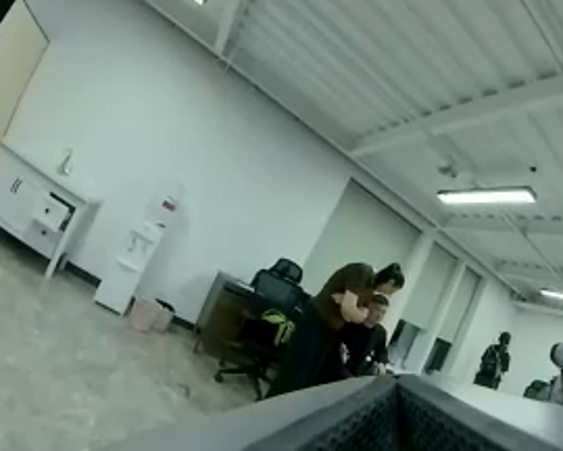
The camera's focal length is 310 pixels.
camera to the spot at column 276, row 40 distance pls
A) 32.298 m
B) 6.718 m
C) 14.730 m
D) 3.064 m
D)
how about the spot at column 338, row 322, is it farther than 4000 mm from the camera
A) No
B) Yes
A)
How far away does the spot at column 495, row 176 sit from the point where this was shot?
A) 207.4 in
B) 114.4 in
B)
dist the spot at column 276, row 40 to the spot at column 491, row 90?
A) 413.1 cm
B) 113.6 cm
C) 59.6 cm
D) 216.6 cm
D)
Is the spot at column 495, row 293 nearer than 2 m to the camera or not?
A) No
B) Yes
A)
